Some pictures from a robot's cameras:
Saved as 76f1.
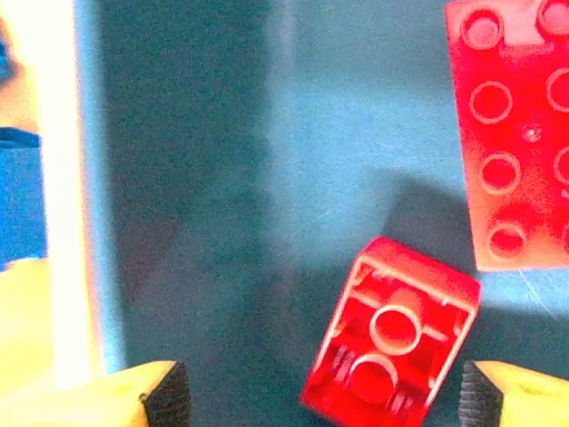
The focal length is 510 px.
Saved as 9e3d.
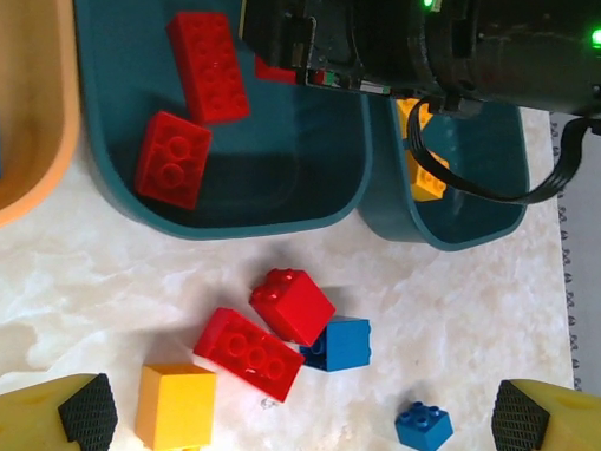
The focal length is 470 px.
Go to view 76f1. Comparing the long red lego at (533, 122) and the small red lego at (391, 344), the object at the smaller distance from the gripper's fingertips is the small red lego.
